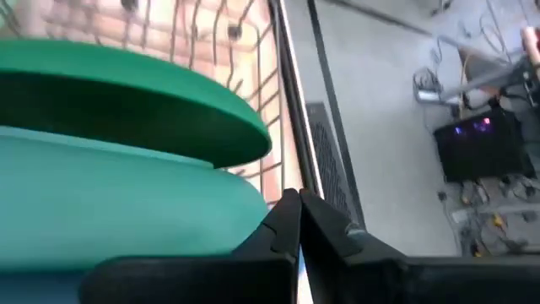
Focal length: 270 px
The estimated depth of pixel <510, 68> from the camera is 188cm.
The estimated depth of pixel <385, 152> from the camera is 188cm.
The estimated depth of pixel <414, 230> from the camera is 185cm.
